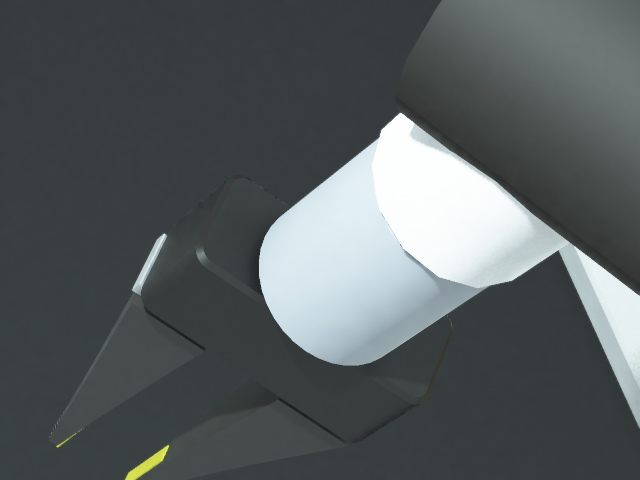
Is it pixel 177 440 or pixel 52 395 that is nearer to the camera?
pixel 177 440

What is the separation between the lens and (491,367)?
1.95 m

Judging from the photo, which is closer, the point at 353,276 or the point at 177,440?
the point at 353,276

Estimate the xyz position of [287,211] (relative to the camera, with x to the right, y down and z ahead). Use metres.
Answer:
(-0.010, -0.009, 0.763)

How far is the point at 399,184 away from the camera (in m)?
0.69

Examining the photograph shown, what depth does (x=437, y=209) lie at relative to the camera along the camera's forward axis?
681mm

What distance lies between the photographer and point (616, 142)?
622 mm

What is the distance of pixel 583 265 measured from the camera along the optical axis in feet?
3.49

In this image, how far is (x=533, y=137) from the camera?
0.63 meters

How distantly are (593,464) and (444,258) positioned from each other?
4.131 feet

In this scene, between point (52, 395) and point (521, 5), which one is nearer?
point (521, 5)

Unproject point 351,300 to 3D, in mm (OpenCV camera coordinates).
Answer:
(9, 17, 727)

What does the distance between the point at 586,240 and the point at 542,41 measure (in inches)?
2.10

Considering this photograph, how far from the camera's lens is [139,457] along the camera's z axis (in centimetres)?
191.8

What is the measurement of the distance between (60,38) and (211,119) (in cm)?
14.1

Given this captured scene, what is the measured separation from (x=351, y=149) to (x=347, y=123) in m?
0.02

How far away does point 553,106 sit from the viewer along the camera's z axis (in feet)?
2.06

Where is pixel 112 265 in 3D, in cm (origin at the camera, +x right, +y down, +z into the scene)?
(-16.2, 2.0, 197.4)

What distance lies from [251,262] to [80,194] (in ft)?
4.09

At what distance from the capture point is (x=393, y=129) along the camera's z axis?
2.300ft

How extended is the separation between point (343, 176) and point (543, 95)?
0.11 meters

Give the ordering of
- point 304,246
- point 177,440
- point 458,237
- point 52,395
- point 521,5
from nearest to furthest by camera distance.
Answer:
point 521,5 < point 458,237 < point 304,246 < point 177,440 < point 52,395

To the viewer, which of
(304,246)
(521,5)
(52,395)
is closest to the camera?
(521,5)
